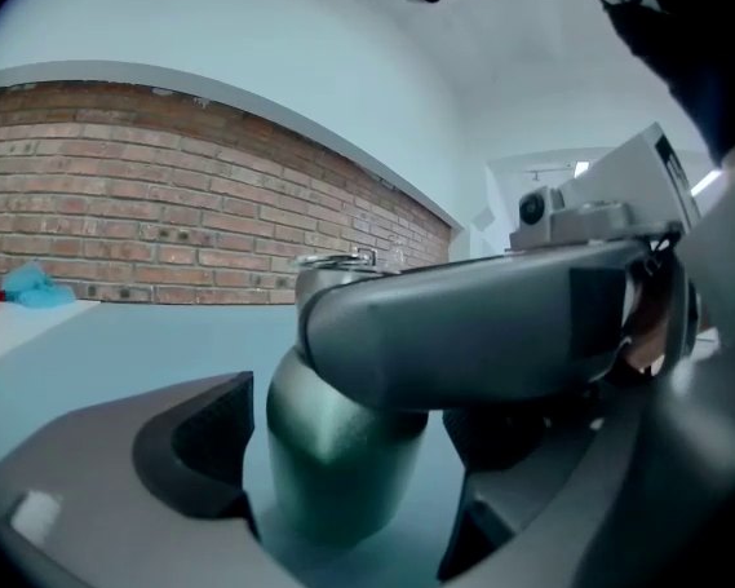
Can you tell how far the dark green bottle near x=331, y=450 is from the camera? 8 cm
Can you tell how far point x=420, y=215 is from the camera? 125 cm
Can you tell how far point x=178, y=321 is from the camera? 33 cm
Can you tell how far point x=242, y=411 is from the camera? 8 cm
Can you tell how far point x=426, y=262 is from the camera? 137 cm
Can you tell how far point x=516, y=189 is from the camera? 290 cm
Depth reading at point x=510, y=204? 331 cm
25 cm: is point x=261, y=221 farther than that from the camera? yes
